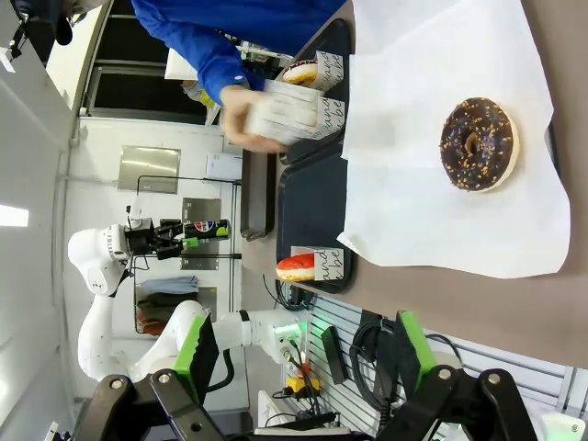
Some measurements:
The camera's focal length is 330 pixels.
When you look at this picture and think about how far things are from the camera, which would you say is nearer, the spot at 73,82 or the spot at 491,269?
Measured from the camera, the closer of the spot at 73,82 and the spot at 491,269 is the spot at 491,269.

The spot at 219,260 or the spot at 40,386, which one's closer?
From the camera's viewpoint, the closer of the spot at 40,386 and the spot at 219,260 is the spot at 40,386.

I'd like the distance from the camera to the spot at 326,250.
The depth of the spot at 326,250 is 0.55 meters.

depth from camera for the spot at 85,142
The distance between the lens and the spot at 85,142 is 3.69 meters.

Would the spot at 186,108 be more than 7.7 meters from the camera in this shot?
no

